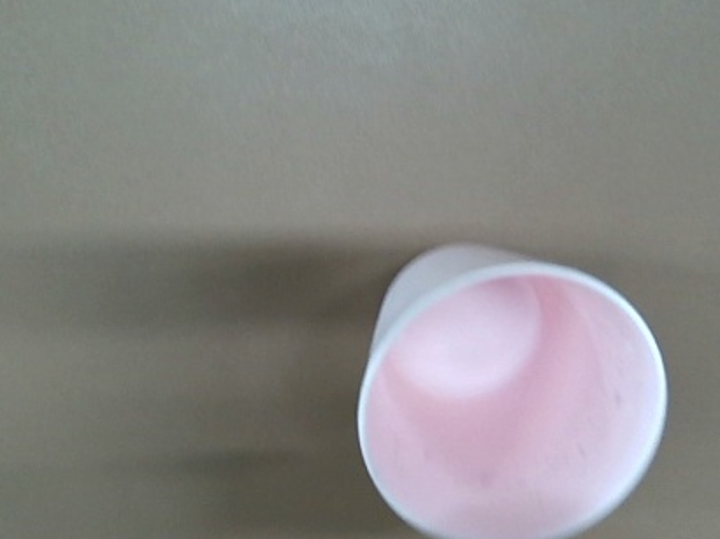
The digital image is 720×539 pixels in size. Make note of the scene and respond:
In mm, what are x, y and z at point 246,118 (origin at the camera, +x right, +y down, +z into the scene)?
(-36, -48, 223)

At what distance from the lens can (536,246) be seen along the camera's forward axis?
237mm

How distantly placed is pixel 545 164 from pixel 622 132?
0.028 meters

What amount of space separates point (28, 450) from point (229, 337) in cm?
8.6

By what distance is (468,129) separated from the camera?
227 mm

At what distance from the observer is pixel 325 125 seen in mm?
225

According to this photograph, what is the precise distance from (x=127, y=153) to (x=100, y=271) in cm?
4.0

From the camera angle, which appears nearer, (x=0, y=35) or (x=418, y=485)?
(x=418, y=485)

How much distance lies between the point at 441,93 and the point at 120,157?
0.344 ft

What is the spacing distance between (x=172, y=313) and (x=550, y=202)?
0.135 metres

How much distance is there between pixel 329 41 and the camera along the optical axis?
0.718ft

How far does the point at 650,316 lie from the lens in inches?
9.66

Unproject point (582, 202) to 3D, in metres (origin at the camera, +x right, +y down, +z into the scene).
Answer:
(0.077, -0.023, 0.234)

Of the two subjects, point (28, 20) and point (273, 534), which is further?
point (273, 534)

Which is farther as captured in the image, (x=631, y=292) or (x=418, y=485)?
(x=631, y=292)

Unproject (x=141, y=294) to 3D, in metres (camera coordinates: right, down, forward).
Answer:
(-0.074, 0.009, 0.235)

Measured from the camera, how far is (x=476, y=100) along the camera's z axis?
0.225 meters

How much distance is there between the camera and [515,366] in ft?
0.794

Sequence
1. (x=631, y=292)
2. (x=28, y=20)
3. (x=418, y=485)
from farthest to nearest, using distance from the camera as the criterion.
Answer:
1. (x=631, y=292)
2. (x=28, y=20)
3. (x=418, y=485)

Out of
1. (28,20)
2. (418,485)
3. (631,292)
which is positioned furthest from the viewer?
(631,292)

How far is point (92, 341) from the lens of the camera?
23.8 centimetres

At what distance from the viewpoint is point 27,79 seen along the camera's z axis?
0.218 meters

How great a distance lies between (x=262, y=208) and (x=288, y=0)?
2.52 inches
